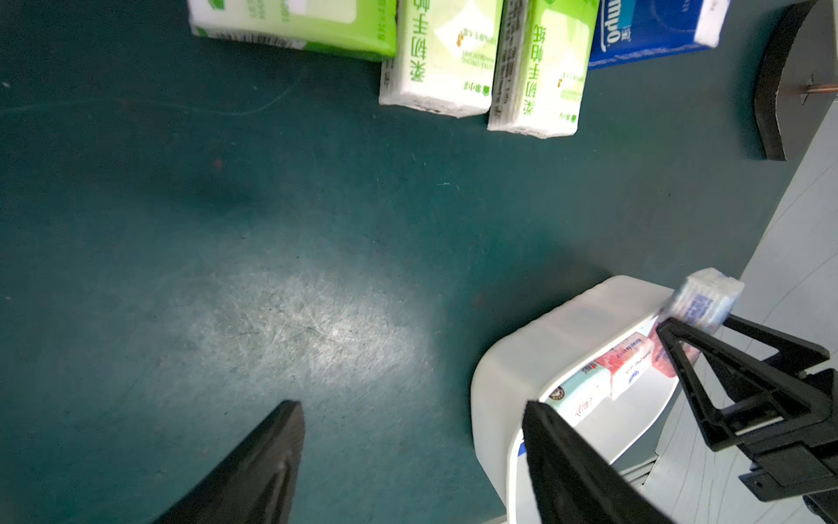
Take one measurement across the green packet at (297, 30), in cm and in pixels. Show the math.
Actual size ≈ 7.2 cm
Edges: (192, 30), (396, 30)
Size in the image = 396 - 192 = 204 px
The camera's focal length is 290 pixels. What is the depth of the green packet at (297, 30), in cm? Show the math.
Depth = focal length · actual size / size in the image = 290 · 7.2 / 204 = 10.2 cm
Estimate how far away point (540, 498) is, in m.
0.087
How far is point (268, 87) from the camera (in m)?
0.126
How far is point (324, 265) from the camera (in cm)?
16.1
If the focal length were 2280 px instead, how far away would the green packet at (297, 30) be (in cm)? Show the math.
Depth = focal length · actual size / size in the image = 2280 · 7.2 / 204 = 80.5 cm
